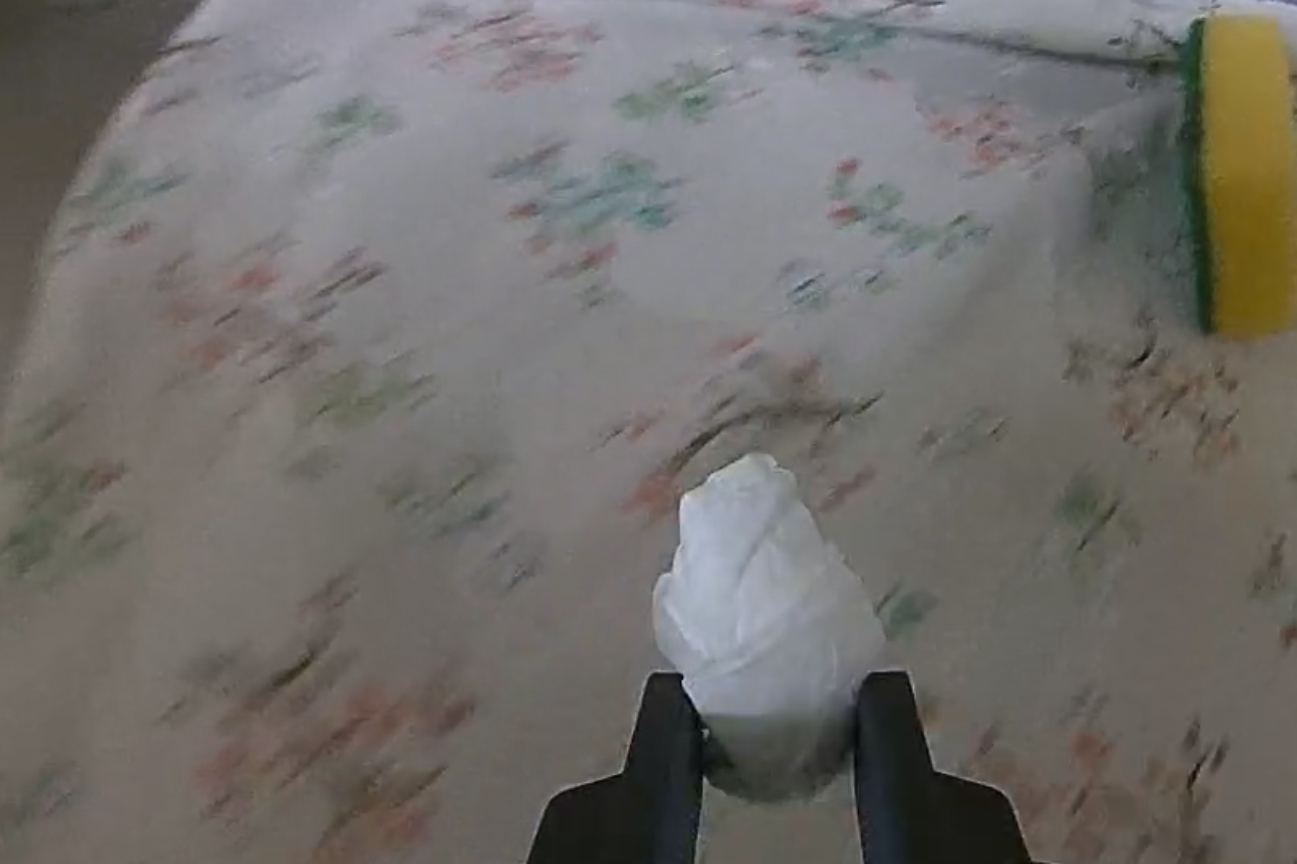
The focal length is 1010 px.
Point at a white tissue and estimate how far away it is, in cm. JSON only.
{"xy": [772, 633], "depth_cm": 10.5}
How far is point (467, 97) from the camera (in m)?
0.247
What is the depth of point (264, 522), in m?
0.175
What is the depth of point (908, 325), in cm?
23.7
